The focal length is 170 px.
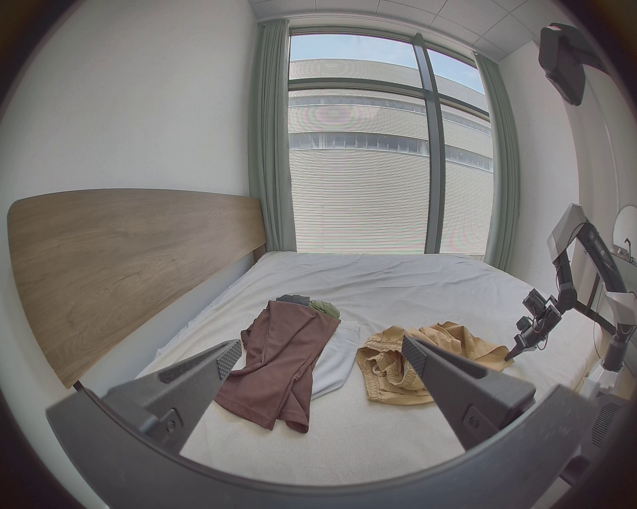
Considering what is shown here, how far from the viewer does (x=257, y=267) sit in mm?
1114

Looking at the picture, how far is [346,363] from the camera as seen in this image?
40.3 cm

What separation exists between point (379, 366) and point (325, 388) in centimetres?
14.4

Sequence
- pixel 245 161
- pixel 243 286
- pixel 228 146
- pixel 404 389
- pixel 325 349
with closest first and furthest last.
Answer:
pixel 404 389 → pixel 325 349 → pixel 243 286 → pixel 228 146 → pixel 245 161

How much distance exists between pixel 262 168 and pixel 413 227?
149.7 cm

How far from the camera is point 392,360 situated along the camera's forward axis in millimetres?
375

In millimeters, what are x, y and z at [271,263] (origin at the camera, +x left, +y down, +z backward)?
(336, 60, -1202)

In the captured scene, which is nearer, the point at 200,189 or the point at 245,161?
the point at 200,189

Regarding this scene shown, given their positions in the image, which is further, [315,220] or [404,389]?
[315,220]

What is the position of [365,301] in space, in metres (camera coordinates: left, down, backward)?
(-0.203, 0.201, -0.718)

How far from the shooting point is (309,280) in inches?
36.23

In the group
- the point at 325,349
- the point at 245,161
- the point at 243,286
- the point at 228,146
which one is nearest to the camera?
the point at 325,349

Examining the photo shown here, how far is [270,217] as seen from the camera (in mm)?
1405

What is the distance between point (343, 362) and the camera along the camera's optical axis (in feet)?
1.321

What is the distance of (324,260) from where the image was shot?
1283 mm

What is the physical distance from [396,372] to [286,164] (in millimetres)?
1459

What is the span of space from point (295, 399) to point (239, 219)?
1018 millimetres

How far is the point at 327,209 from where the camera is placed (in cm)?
152.6

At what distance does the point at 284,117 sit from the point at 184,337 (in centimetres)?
158.2

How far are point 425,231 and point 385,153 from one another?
34.20 inches

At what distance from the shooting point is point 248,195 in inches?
52.22

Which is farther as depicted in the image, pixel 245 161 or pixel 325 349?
pixel 245 161

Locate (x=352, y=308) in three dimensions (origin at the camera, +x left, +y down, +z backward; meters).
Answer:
(-0.135, 0.216, -0.666)
